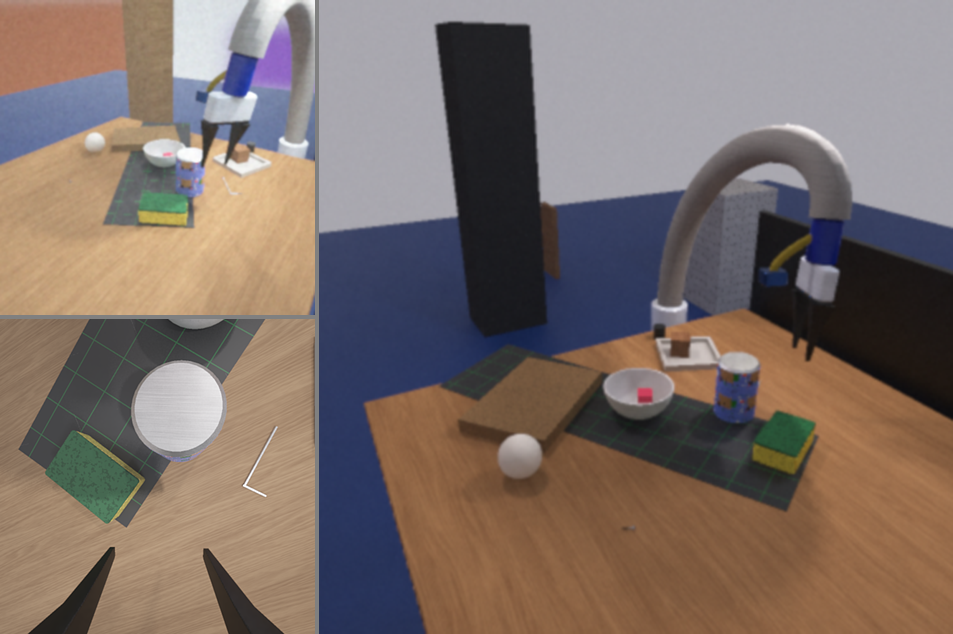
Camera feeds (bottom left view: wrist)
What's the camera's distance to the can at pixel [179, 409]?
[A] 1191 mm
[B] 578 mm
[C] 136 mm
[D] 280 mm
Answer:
C
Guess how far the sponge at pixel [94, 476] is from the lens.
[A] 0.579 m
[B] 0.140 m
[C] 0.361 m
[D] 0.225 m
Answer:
D
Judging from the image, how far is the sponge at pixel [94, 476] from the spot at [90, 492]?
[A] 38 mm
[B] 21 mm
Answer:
B
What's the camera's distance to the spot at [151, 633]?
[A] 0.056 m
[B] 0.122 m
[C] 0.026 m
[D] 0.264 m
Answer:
D
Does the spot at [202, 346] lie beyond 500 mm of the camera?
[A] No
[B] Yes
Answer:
A
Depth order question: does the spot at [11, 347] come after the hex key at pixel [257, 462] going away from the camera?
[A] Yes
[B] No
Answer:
A
